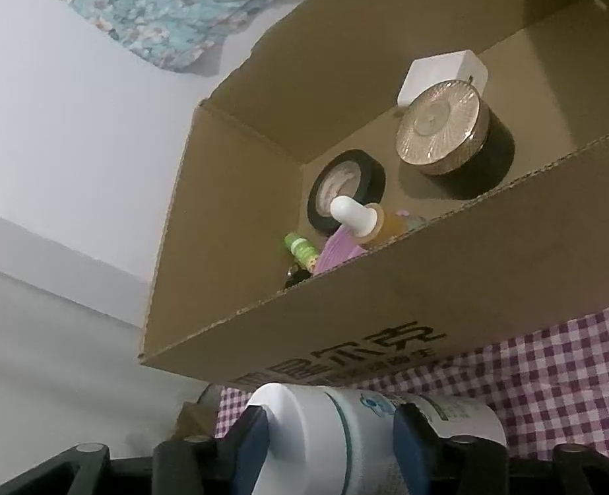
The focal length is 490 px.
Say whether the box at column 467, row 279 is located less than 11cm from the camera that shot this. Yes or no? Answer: No
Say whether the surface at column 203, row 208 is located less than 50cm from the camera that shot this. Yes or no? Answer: Yes
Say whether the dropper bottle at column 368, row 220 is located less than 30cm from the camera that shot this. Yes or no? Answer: Yes
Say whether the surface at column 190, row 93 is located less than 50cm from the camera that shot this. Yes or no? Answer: No
